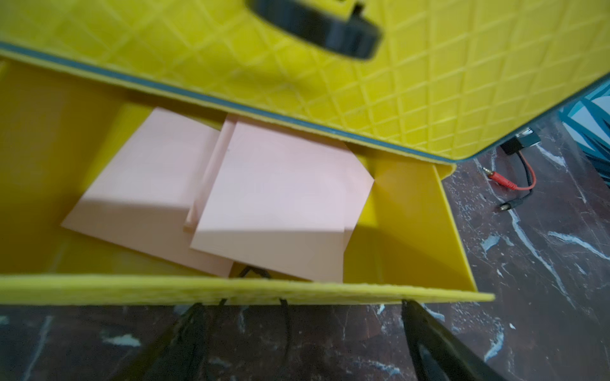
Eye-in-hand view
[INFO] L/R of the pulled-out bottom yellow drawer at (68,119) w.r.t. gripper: left
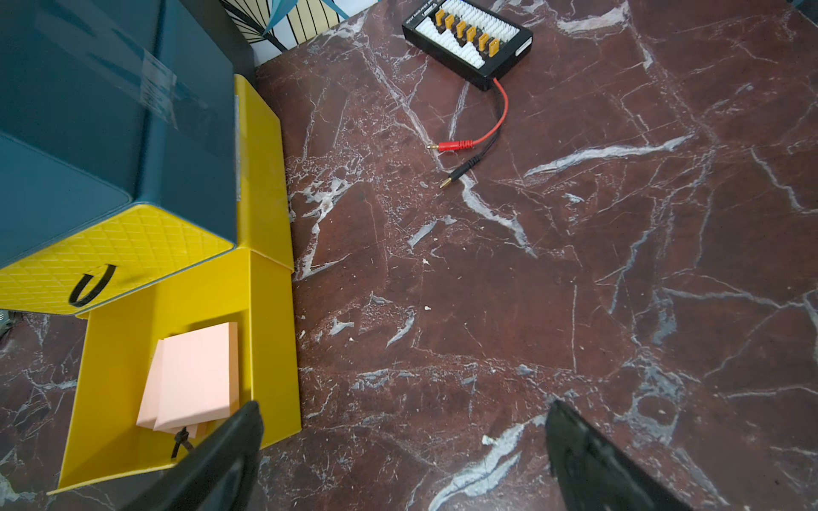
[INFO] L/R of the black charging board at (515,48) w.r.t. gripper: right
